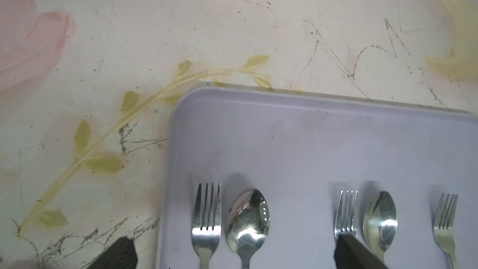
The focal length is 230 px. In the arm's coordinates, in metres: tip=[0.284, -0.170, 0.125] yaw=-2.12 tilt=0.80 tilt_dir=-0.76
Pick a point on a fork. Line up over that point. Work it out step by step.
Fork: pixel (206, 221)
Spot straight below the gripper: (209, 223)
Gap right in the picture ≈ -0.003 m
Gap up in the picture ≈ 0.002 m
Picture right, in the arm's axes = (cos(yaw), sin(yaw)) = (cos(-2.12), sin(-2.12)) = (-0.522, -0.853)
Picture up, in the arm's axes = (-sin(yaw), cos(yaw)) = (0.853, -0.522)
Move = gap right × picture right + gap up × picture up = -0.003 × (-0.522, -0.853) + 0.002 × (0.853, -0.522) = (0.003, 0.002) m
New position = tip + move = (0.284, -0.170) + (0.003, 0.002) = (0.287, -0.168) m
Distance to move = √(0.003² + 0.002²) = 0.004 m
Already lined up (within 0.02 m)? 0.004 < 0.02, so yes
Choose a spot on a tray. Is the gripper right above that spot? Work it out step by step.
Tray: pixel (296, 146)
Spot straight below the gripper: (209, 223)
Gap right in the picture ≈ 0.082 m
Gap up in the picture ≈ 0.065 m
Picture right, in the arm's axes = (cos(yaw), sin(yaw)) = (cos(-2.12), sin(-2.12)) = (-0.522, -0.853)
Picture up, in the arm's axes = (-sin(yaw), cos(yaw)) = (0.853, -0.522)
Move = gap right × picture right + gap up × picture up = 0.082 × (-0.522, -0.853) + 0.065 × (0.853, -0.522) = (0.013, -0.104) m
New position = tip + move = (0.284, -0.170) + (0.013, -0.104) = (0.297, -0.274) m
Distance to move = √(0.013² + (-0.104)²) = 0.105 m
Lined up (within 0.02 m)? 0.105 ≥ 0.02, so no
